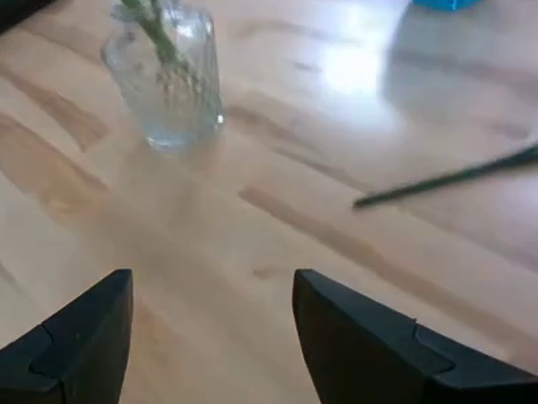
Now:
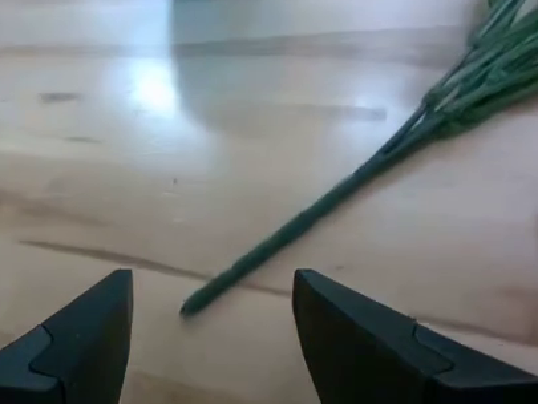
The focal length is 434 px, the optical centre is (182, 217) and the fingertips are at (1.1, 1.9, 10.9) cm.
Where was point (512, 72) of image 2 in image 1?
out of view
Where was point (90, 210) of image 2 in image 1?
[314, 142]
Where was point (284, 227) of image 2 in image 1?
[426, 181]
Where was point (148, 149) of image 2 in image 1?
[357, 116]
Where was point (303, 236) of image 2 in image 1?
[435, 189]
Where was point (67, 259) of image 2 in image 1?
[296, 164]
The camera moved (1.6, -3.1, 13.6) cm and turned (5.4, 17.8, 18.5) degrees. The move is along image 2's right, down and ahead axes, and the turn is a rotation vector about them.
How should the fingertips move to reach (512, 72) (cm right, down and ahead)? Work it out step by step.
Same point in image 1: out of view, so can't triangulate
Depth by eye: about 15.5 cm
Right of the camera: about 12.0 cm
Down from the camera: about -5.3 cm
From the fingertips = (right, down, depth) - fingertips = (12.0, -5.3, 15.5) - (1.1, 1.9, 10.9) = (10.9, -7.2, 4.6) cm
Would closing now pinch that exact spot? no
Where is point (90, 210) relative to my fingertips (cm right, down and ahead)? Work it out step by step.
Same point in image 1: (314, 142)
Lens distortion: small
Corrected for the turn = (314, 142) rotated by (-5.4, -17.8, -18.5) degrees = (154, 170)
Disparity in x = 154 - 90 = 64 px
Pixels from centre = 154 - 182 = -28 px
Depth = (focal length * move right - pixels from centre * move ahead) / disparity = (434 * 1.6 - (-28) * 13.6) / 64 = (694.4 - (-380.8)) / 64 = 1075.2 / 64 = 16.8 cm
Right of the camera = (x - centre x) * depth / focal length = (90 - 182) * 16.8 / 434 = -3.6 cm
Down from the camera = (y - centre y) * depth / focal length = (210 - 217) * 16.8 / 434 = -0.3 cm
From the fingertips = (right, down, depth) - fingertips = (-3.6, -0.3, 16.8) - (1.1, 1.9, 10.9) = (-4.7, -2.2, 5.9) cm
Would closing now pinch that exact spot? no
